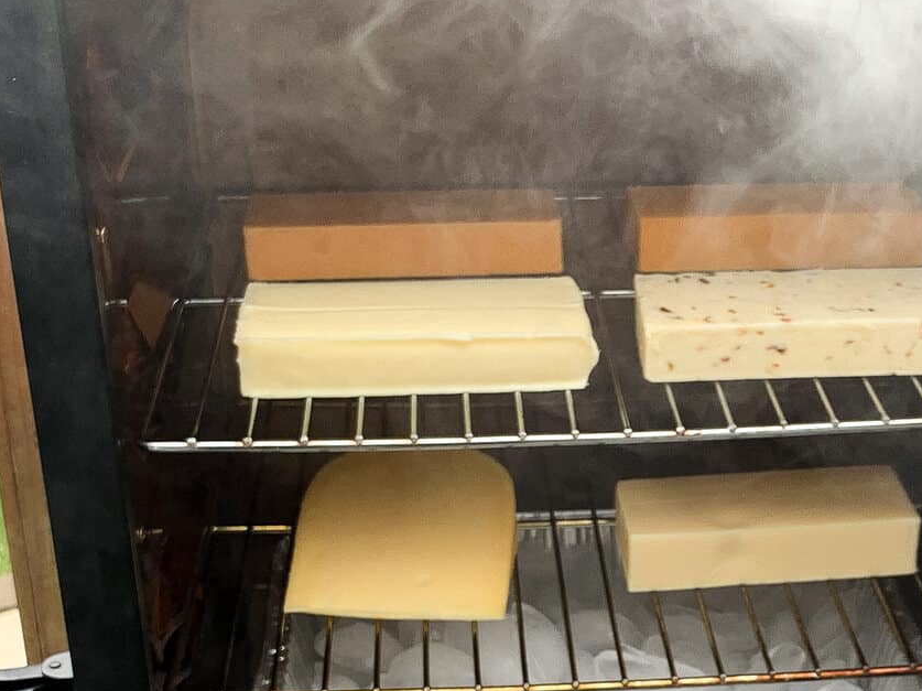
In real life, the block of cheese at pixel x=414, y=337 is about 15 cm long.
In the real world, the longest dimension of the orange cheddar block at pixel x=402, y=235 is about 14 cm.
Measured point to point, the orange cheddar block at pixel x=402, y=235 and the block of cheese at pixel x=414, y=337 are 6 cm apart.
